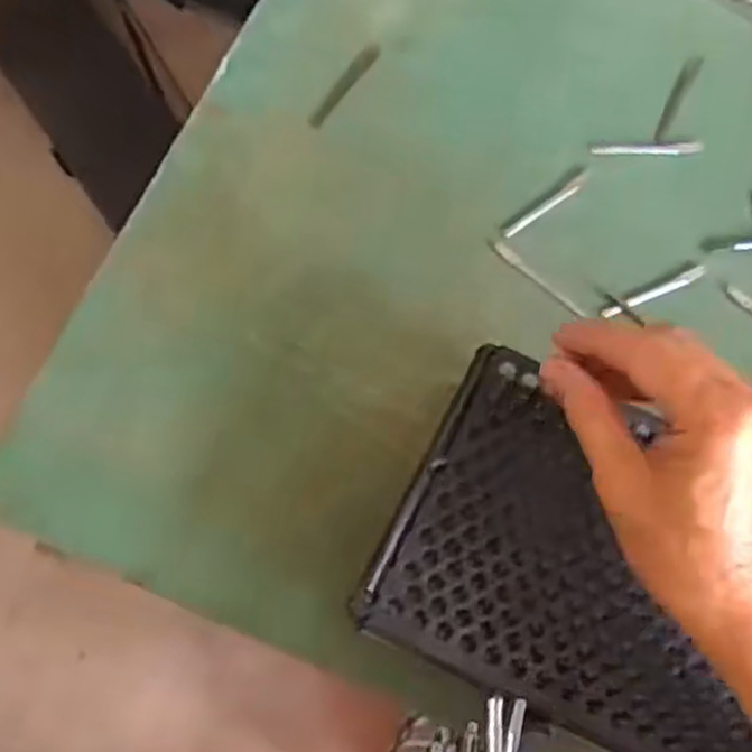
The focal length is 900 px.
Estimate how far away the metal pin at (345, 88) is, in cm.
54.0
